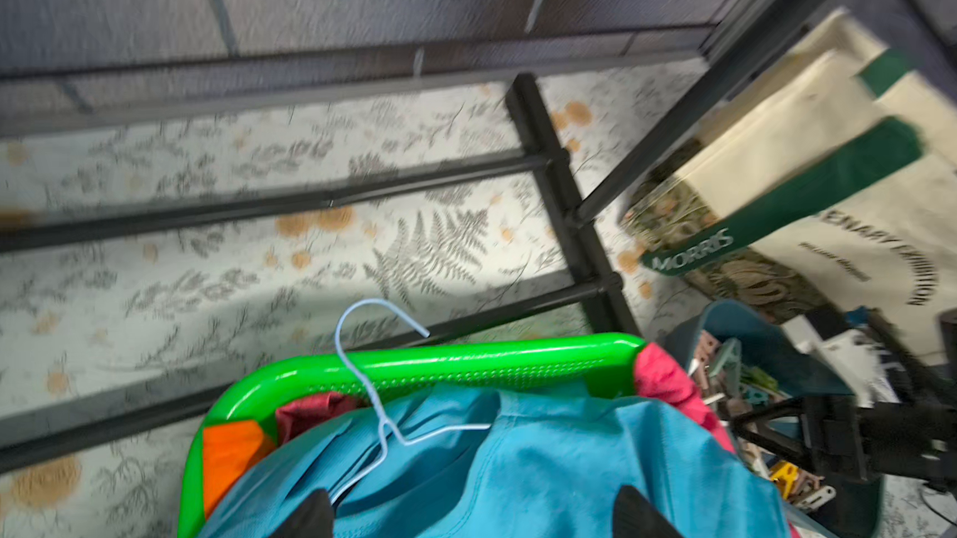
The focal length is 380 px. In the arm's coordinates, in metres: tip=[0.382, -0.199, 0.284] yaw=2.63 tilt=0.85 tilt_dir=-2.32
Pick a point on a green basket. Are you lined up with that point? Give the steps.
Green basket: at (477, 360)
Going straight down, the gripper lands at: (400, 462)
Error right in the image ≈ 0.055 m
Error up in the image ≈ 0.068 m
Image right, in the arm's axes = (cos(yaw), sin(yaw)) = (cos(2.63), sin(2.63)) = (-0.872, 0.490)
Image up, in the arm's axes = (-sin(yaw), cos(yaw)) = (-0.490, -0.872)
Move = error right × image right + error up × image up = 0.055 × (-0.872, 0.490) + 0.068 × (-0.490, -0.872) = (-0.081, -0.032) m
Target = tip + move = (0.382, -0.199) + (-0.081, -0.032) = (0.301, -0.231) m
Distance to move = √((-0.081)² + (-0.032)²) = 0.087 m
Lined up (within 0.02 m)? 0.087 ≥ 0.02, so no
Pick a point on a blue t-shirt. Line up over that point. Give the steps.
Blue t-shirt: at (536, 514)
Going straight down, the gripper lands at: (400, 462)
Error right in the image ≈ 0.092 m
Error up in the image ≈ -0.032 m
Image right, in the arm's axes = (cos(yaw), sin(yaw)) = (cos(2.63), sin(2.63)) = (-0.872, 0.490)
Image up, in the arm's axes = (-sin(yaw), cos(yaw)) = (-0.490, -0.872)
Move = error right × image right + error up × image up = 0.092 × (-0.872, 0.490) + (-0.032) × (-0.490, -0.872) = (-0.065, 0.073) m
Target = tip + move = (0.382, -0.199) + (-0.065, 0.073) = (0.317, -0.126) m
Distance to move = √((-0.065)² + 0.073²) = 0.098 m
Lined up to begin with (within 0.02 m)? 0.098 ≥ 0.02, so no
